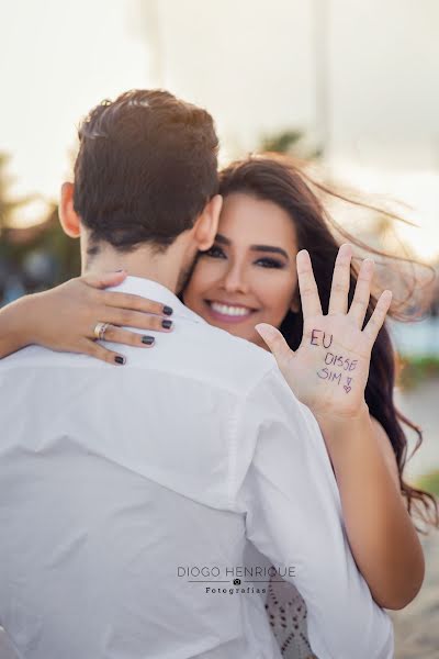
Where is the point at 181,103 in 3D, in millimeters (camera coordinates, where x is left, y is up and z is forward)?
(108, 644, 2166)

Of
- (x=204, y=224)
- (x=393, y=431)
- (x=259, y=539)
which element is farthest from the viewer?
(x=393, y=431)

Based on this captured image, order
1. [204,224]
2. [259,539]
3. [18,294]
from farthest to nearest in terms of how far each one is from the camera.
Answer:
[18,294]
[204,224]
[259,539]

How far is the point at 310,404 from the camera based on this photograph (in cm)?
186

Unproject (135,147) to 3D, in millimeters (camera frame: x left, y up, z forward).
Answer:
(219, 474, 1980)

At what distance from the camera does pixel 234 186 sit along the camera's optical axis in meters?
3.29

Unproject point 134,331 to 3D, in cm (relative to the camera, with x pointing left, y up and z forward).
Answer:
(21, 0, 186)

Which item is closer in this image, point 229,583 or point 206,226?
point 229,583

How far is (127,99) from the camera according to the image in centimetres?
211

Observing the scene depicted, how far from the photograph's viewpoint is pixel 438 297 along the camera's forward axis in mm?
26234

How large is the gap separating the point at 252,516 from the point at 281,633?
3.57 ft

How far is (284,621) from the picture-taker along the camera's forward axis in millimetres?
2682

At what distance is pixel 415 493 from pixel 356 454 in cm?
150

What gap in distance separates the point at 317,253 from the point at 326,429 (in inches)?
64.7

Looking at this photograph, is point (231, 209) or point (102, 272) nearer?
point (102, 272)

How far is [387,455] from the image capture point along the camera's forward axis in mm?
2664

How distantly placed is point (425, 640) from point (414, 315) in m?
1.80

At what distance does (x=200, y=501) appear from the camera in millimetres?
1732

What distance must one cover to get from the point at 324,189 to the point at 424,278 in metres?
0.67

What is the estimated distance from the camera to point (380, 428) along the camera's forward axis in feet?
9.41

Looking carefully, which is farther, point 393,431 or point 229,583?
point 393,431

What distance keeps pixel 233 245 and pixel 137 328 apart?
4.44ft

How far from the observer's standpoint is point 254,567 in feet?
6.69
